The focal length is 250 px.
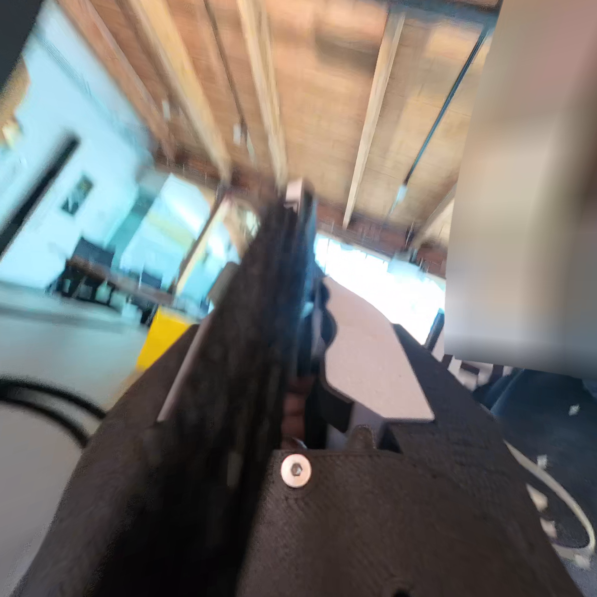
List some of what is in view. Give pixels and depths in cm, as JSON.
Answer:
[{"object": "yellow box", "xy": [161, 336], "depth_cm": 44.6}]

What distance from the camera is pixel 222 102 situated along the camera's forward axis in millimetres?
3383

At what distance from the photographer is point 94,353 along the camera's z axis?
45.8 cm

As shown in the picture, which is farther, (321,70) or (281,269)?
(321,70)

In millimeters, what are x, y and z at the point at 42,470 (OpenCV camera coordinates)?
(-181, 122, 177)

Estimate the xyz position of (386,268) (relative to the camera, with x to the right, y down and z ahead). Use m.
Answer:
(1.633, -0.554, 4.623)

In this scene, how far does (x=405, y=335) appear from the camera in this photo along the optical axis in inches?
3.47

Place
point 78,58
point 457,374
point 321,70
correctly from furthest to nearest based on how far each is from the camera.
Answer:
point 78,58, point 321,70, point 457,374

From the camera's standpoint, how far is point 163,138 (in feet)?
15.004

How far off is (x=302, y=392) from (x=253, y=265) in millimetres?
173

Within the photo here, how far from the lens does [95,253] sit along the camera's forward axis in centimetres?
272.4

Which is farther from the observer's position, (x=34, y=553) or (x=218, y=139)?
(x=218, y=139)

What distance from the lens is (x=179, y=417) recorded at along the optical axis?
63 millimetres

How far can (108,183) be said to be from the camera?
4.581m

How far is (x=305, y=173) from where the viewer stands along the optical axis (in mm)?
3961

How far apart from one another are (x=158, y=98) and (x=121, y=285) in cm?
334.8

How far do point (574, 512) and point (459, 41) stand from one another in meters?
2.865

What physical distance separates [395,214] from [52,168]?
17.403 feet
